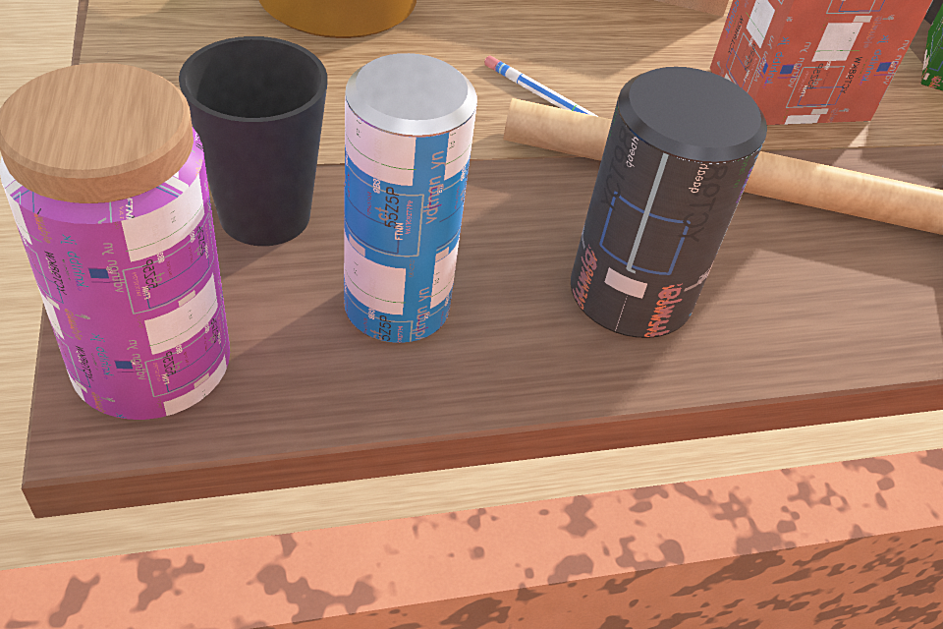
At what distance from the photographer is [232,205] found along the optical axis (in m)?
0.474

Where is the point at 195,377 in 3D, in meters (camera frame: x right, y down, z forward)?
(-0.119, 0.027, 0.408)

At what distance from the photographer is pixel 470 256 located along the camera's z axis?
0.508m

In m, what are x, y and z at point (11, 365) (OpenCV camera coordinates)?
(-0.730, 0.080, 1.498)

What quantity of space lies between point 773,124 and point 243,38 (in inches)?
13.49

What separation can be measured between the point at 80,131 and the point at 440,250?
0.514 feet

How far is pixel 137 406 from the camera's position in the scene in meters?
0.404

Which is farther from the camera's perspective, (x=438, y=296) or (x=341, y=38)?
(x=341, y=38)

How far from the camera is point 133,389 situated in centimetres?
39.5

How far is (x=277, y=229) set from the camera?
488mm

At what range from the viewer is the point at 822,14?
1.820 feet

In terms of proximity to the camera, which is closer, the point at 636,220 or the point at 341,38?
the point at 636,220

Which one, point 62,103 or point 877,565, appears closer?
point 877,565

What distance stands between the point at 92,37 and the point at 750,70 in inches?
16.44

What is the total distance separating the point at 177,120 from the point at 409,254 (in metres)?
0.117

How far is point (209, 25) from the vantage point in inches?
24.53

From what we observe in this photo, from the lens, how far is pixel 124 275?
0.346 m

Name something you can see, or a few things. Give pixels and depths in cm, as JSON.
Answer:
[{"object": "jar", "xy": [118, 234], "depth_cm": 33.1}, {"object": "cup", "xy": [257, 151], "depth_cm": 44.0}]
